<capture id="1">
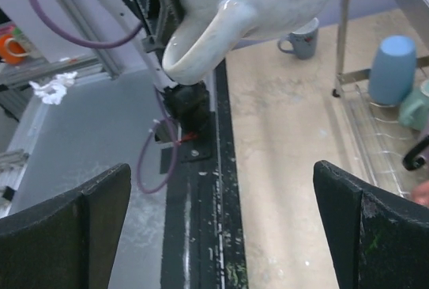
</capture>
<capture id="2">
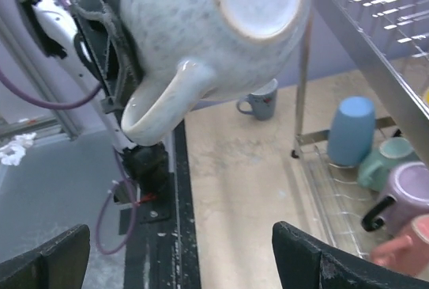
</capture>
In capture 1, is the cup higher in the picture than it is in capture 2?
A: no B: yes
B
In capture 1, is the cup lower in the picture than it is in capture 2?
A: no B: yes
A
